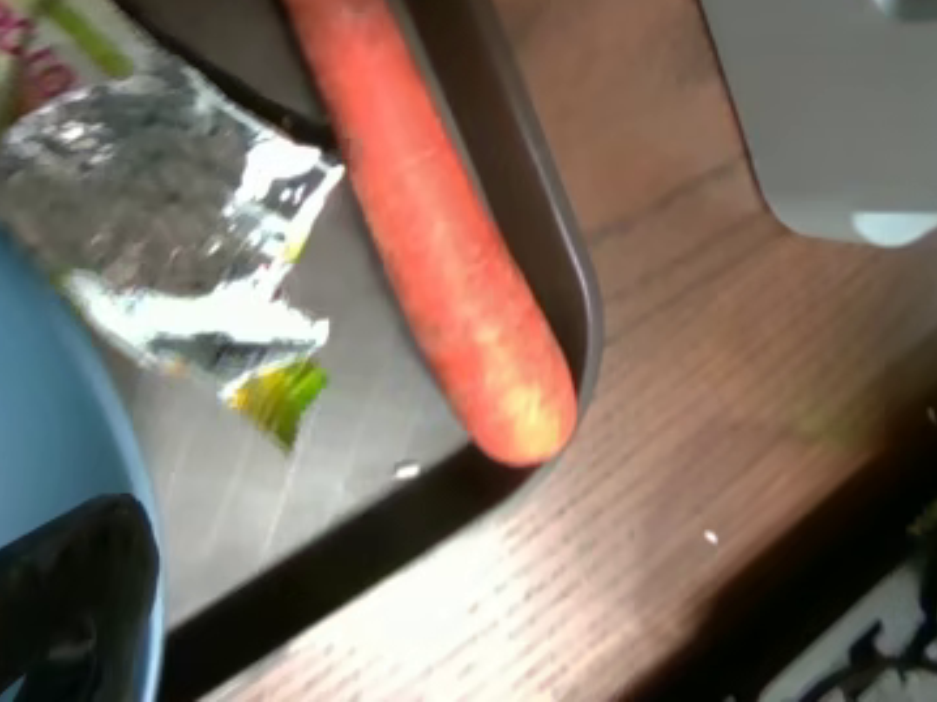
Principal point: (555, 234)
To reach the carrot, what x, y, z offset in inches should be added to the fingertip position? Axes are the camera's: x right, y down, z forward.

-0.5, -0.4, 3.5

